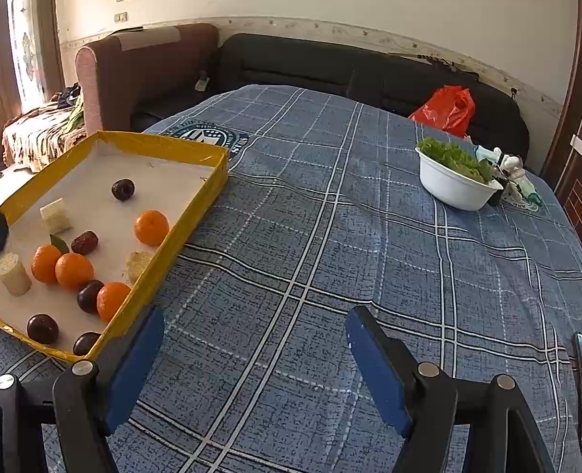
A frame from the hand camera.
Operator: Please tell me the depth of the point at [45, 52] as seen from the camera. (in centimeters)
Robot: 179.0 cm
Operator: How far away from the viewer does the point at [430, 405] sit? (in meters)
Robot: 0.060 m
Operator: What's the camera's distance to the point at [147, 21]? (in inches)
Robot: 66.3 in
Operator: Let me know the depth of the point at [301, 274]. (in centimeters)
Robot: 28.1 cm
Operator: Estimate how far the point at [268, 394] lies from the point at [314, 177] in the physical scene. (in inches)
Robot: 12.0 in
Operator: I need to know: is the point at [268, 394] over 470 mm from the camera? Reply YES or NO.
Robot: NO
